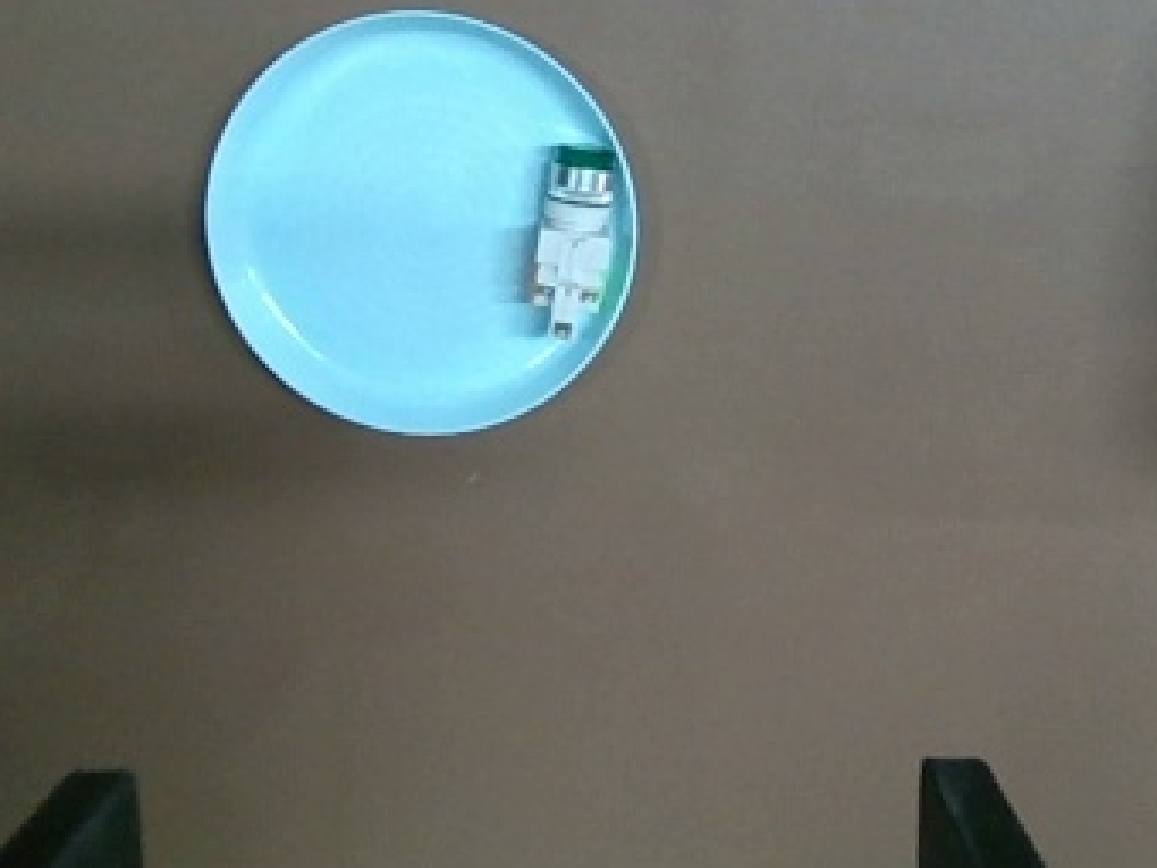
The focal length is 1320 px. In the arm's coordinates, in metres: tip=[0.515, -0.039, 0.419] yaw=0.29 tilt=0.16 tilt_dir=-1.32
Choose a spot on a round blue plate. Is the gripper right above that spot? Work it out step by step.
Round blue plate: at (379, 178)
Going straight down, the gripper lands at: (600, 208)
Gap right in the picture: about -0.097 m
Gap up in the picture: about 0.010 m
Picture right, in the arm's axes = (cos(yaw), sin(yaw)) = (cos(0.29), sin(0.29)) = (0.958, 0.286)
Picture up, in the arm's axes = (-sin(yaw), cos(yaw)) = (-0.286, 0.958)
Move = gap right * picture right + gap up * picture up = -0.097 * (0.958, 0.286) + 0.010 * (-0.286, 0.958) = (-0.096, -0.018) m
Goal = tip + move = (0.515, -0.039) + (-0.096, -0.018) = (0.419, -0.057) m
Distance to move = sqrt((-0.096)^2 + (-0.018)^2) = 0.098 m
Lined up (within 0.02 m)? 0.098 >= 0.02, so no
